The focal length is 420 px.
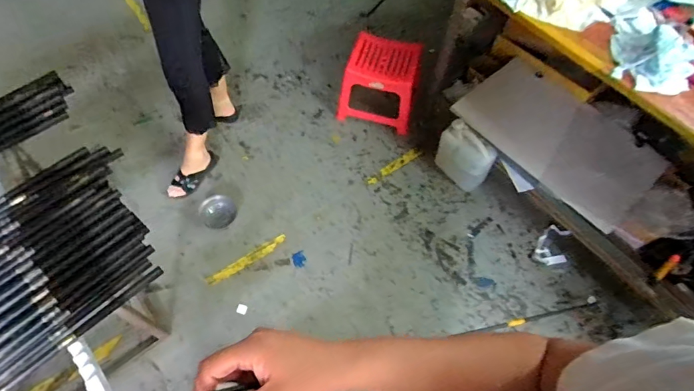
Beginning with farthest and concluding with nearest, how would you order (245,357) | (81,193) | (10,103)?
(10,103)
(81,193)
(245,357)

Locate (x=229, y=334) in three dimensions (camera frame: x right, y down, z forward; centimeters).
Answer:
(-38.0, 44.9, 137.4)

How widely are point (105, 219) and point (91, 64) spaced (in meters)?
1.215

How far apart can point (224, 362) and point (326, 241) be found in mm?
1171

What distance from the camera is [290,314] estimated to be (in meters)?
1.414

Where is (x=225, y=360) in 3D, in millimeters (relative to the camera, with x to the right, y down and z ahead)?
(-94, 128, 330)

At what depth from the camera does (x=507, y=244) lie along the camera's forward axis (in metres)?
1.501

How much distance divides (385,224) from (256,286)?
50.3cm

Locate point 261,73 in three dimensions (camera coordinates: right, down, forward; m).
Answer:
(-0.372, -0.531, 1.843)

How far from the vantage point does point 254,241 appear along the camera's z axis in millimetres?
1512

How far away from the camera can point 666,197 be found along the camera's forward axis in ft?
4.025

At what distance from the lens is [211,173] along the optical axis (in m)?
1.606

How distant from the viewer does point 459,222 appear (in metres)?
1.568

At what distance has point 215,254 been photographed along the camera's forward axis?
148.2 centimetres

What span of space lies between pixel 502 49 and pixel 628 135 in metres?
0.494

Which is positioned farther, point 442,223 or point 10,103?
point 442,223

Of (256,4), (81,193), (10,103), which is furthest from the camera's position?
(256,4)

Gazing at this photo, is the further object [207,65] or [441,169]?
[441,169]

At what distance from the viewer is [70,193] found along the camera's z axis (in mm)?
904

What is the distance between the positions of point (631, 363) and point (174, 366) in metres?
1.325

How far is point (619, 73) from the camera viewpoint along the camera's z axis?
0.971m

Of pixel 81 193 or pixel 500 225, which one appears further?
pixel 500 225

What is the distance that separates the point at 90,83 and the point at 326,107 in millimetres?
991
